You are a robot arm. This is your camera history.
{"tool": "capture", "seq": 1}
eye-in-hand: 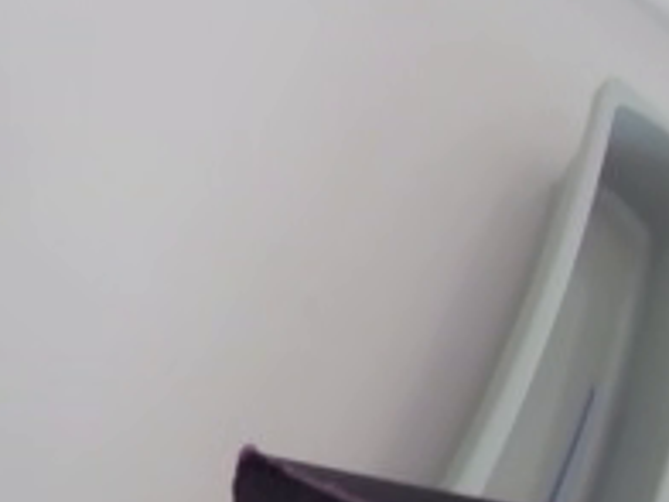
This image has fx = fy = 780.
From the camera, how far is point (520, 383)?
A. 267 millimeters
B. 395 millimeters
A.
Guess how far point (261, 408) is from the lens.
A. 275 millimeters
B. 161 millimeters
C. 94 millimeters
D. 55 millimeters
A.
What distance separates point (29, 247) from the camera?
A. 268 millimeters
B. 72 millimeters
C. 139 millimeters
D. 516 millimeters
A.
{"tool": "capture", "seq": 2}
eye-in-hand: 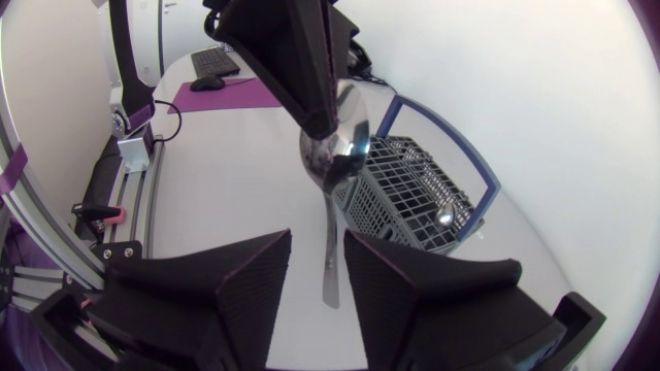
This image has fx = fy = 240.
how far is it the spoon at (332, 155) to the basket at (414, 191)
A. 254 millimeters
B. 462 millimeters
A.
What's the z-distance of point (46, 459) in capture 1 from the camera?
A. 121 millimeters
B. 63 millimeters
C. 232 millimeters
C.
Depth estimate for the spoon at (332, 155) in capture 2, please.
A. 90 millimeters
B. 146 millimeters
A.
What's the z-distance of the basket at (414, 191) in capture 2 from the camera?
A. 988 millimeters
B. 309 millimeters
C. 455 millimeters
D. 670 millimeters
B.
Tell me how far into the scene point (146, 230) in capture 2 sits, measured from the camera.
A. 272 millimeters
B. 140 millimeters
A.
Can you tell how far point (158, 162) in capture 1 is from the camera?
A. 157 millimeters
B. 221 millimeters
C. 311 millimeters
C.
